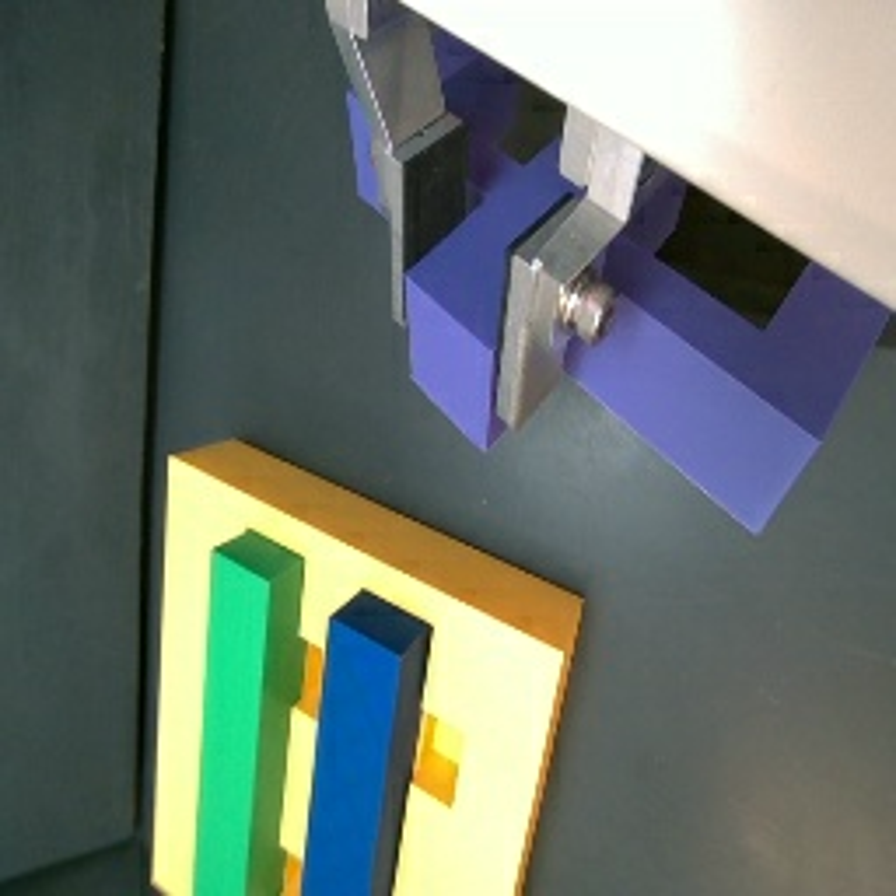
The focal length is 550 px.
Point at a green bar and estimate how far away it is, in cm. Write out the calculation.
Pixel: (253, 659)
Endpoints: (203, 712), (287, 717)
Size in pixels = √((287 − 203)² + (717 − 712)²) = 84 px
Actual size ≈ 4.3 cm
Depth = focal length × actual size ÷ size in pixels = 550 × 4.3 ÷ 84 = 28.2 cm
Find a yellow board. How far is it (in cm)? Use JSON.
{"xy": [502, 635], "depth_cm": 24.0}
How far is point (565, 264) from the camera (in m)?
0.114
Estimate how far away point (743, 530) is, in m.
0.239
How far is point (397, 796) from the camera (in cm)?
26.3
